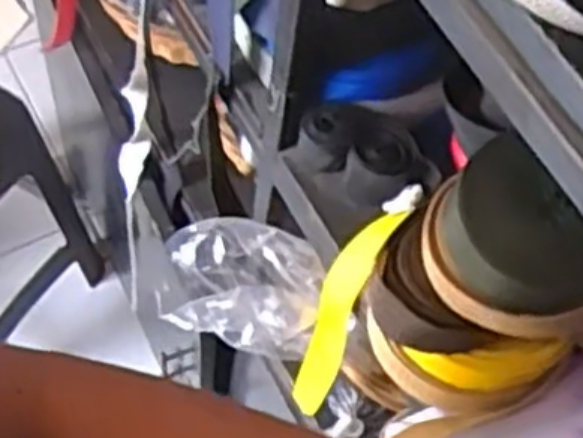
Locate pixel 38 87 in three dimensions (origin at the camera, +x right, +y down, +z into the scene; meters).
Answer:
(-0.452, -0.235, 1.715)

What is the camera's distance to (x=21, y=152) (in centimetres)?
120.2

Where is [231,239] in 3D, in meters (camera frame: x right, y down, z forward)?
(-0.042, 0.014, 0.677)

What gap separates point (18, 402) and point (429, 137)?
404 mm

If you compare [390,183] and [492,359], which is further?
[390,183]

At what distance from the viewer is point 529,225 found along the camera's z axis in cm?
47.1

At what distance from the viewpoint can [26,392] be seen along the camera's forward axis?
0.31 m

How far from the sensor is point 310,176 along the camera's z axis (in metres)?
0.64

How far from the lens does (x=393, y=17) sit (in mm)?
571

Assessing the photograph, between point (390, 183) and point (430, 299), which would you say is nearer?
point (430, 299)

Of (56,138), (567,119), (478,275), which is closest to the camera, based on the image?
(567,119)

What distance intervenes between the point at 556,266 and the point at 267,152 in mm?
252

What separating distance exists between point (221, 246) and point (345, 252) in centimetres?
11.2

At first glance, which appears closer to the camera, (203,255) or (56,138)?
(203,255)

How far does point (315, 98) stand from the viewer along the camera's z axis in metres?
0.61

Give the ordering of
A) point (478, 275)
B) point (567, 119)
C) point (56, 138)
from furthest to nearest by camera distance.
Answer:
point (56, 138) > point (478, 275) > point (567, 119)

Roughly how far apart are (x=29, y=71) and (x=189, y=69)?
816 mm

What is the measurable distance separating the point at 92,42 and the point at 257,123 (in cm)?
41.5

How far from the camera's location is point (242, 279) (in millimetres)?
716

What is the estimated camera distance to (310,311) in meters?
0.66

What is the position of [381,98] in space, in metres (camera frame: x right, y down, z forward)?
(0.054, -0.074, 0.622)

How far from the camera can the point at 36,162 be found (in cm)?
120.8

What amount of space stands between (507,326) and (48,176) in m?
0.90
